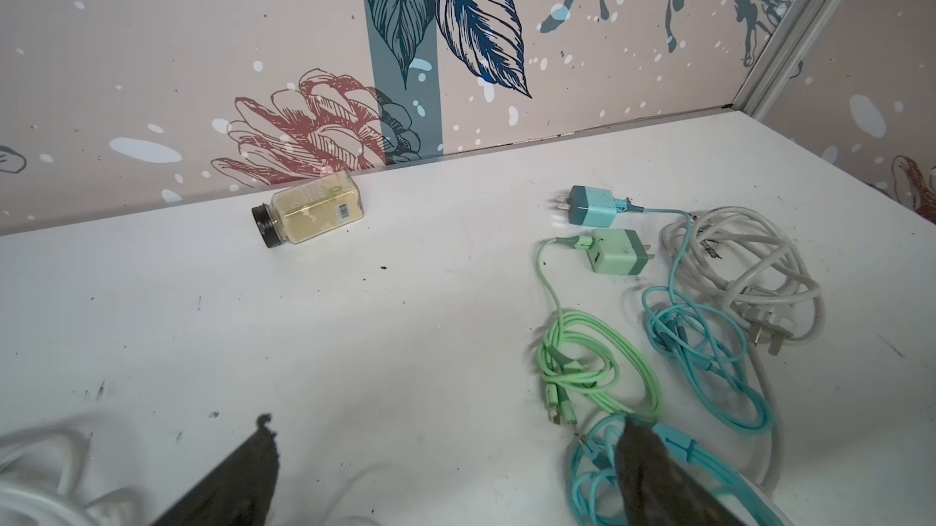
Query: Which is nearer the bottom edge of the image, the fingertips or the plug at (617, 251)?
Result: The fingertips
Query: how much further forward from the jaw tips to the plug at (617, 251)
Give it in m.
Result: 0.237 m
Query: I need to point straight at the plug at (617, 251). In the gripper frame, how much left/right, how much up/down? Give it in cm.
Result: Right by 17.4 cm and down by 6.9 cm
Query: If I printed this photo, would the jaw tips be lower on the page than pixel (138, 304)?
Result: Yes
